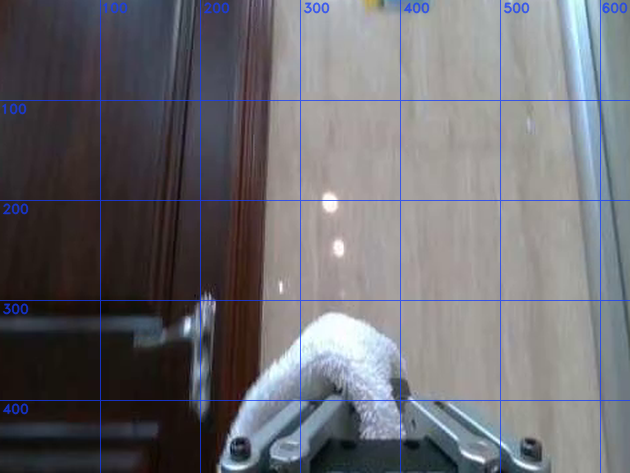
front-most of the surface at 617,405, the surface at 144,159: The surface at 617,405
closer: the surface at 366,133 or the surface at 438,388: The surface at 438,388
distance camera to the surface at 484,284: 65.5 cm
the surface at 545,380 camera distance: 61.8 cm
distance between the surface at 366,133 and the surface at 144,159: 43.3 cm
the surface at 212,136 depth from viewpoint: 85.0 cm
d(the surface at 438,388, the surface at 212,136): 54.1 cm
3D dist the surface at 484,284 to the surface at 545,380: 13.9 cm
